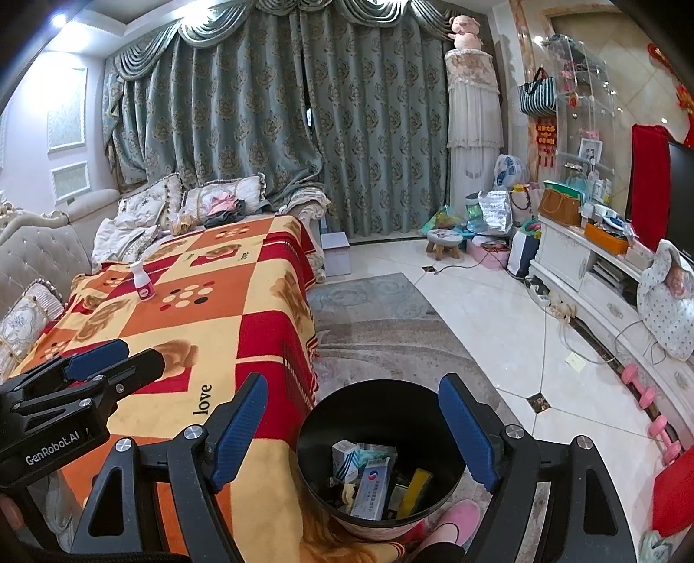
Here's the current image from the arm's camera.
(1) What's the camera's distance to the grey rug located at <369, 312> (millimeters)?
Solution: Roughly 1312 millimeters
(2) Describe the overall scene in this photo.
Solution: This is a lived-in bedroom with a large bed under a colourful checked blanket, heavy patterned curtains and a pale tiled floor partly covered by a rug. A long white cabinet crowded with belongings runs along the right side. In the foreground, black gripper arms with blue pads are positioned around an open bin.
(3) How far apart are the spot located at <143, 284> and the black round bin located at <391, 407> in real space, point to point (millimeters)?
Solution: Roughly 670 millimeters
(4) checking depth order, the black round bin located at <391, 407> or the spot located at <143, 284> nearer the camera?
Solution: The black round bin
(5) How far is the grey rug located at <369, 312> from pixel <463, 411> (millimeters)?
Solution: Roughly 1221 millimeters
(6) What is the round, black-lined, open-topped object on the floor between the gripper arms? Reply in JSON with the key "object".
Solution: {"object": "trash bin"}
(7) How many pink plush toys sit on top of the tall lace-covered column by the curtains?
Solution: One plush toy
